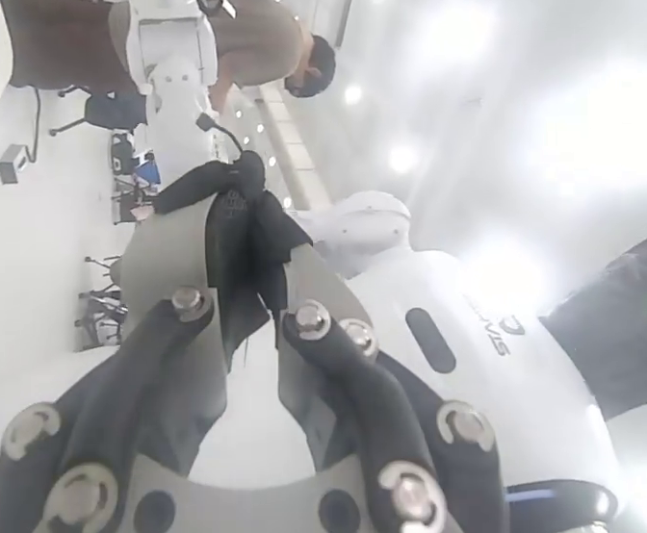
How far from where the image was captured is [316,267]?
0.368ft

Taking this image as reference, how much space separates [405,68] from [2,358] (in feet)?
17.448

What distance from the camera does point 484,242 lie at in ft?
17.222

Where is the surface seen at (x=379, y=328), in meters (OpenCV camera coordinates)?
(0.052, 0.059, 0.469)

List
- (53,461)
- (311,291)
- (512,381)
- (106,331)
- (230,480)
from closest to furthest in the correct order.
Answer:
1. (53,461)
2. (311,291)
3. (230,480)
4. (512,381)
5. (106,331)

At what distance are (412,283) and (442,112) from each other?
5.252m

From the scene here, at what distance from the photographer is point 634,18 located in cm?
362.2

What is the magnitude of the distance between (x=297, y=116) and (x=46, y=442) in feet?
22.899

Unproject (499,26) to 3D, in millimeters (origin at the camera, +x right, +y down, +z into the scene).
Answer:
(1769, -2506, 4434)

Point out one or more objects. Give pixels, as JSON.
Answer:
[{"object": "zip tie", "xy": [244, 290]}]

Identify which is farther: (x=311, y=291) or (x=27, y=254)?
(x=27, y=254)

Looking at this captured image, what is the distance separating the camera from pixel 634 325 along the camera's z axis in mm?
540

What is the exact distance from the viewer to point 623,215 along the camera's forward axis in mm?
4111

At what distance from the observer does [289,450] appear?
40.1 cm

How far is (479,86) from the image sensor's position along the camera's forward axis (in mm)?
4760

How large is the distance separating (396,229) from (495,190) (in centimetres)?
472.7

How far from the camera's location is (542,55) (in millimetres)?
4216

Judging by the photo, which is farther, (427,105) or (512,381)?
(427,105)
